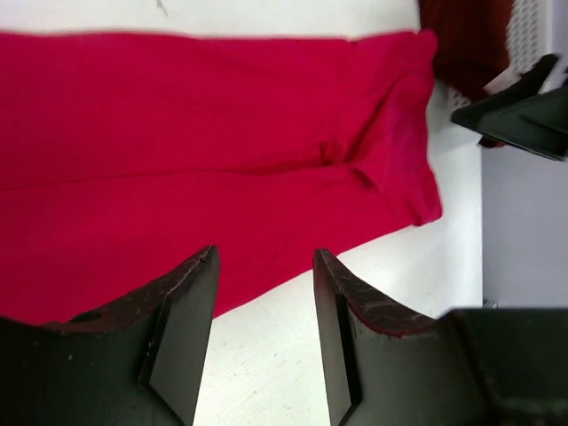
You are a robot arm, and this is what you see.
<question>how much further does the gripper need to advance to be level with the red cloth at (153, 148)
Give it in mm.</question>
<answer>100 mm</answer>
<question>Estimate the left/right move needed to align the gripper with the red cloth at (153, 148). Give it in mm.</question>
<answer>left: 79 mm</answer>
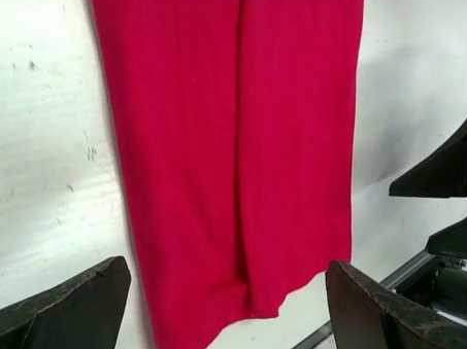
<question>how much further does the gripper need to advance to be level with the red cloth at (230, 64)
Give it in mm.</question>
<answer>138 mm</answer>
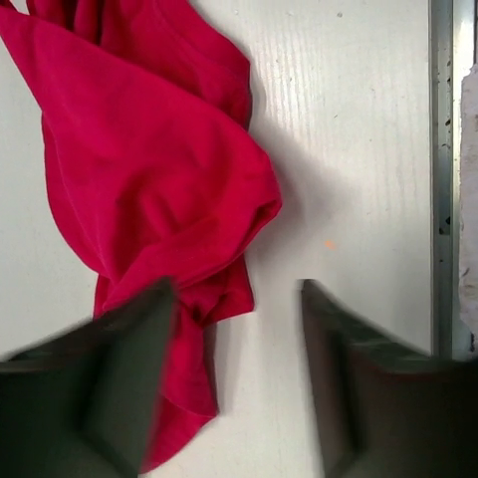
<question>how much further does the gripper need to advance to be level with the red cloth at (162, 188)
Give it in mm.</question>
<answer>89 mm</answer>
